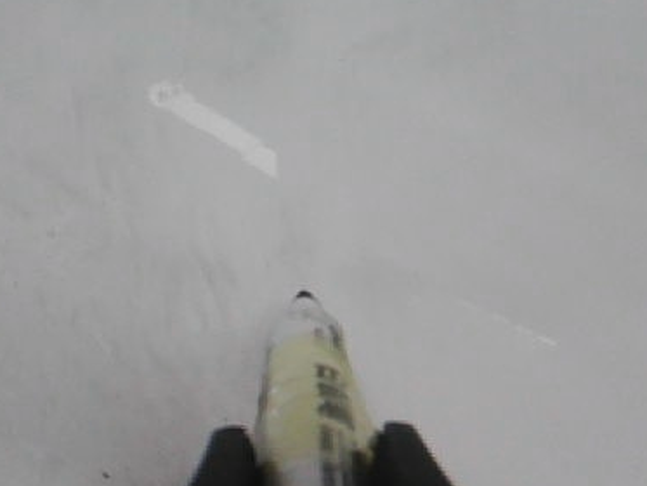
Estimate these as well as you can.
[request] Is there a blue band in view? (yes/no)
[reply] No
[request] i need the depth for the point at 6,297
[reply] 25.5 cm.
[request] Estimate the camera's range to the whiteboard at 535,75.
[reply] It's about 19.2 cm away.
[request] At what distance from the camera does the point at 172,365 appear?
[reply] Estimated at 23.0 cm.
